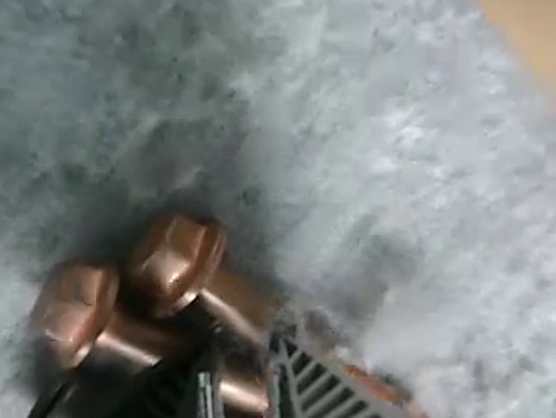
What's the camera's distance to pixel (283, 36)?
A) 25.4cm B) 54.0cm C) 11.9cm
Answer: C
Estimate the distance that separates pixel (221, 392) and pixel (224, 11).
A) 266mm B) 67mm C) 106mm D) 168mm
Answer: B
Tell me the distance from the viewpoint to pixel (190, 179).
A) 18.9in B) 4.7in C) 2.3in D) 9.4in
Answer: B
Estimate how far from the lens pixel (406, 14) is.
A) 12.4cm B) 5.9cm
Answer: A
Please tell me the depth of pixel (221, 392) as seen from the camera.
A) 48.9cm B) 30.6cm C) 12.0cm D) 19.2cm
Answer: C
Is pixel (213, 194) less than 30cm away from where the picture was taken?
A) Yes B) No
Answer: A
